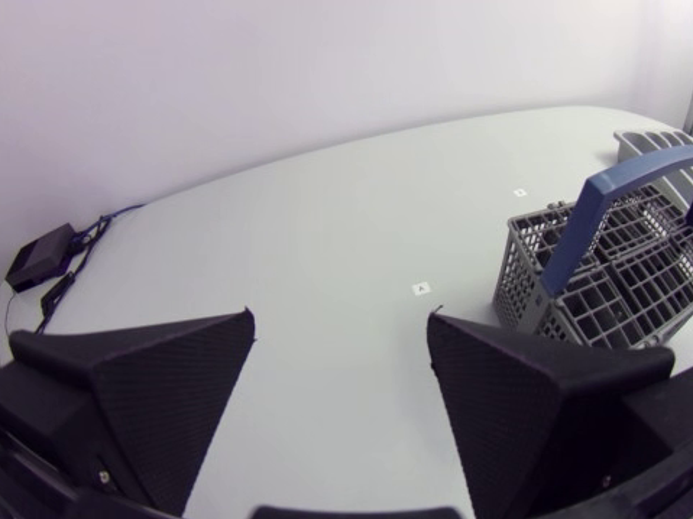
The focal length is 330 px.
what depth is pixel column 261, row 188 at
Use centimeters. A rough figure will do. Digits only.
56
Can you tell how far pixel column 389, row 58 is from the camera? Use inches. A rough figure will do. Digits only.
20
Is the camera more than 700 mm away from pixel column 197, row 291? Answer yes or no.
No
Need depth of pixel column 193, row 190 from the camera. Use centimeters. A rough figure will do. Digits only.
61
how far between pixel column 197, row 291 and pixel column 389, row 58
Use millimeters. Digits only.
512
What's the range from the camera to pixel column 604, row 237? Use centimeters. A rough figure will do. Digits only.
22
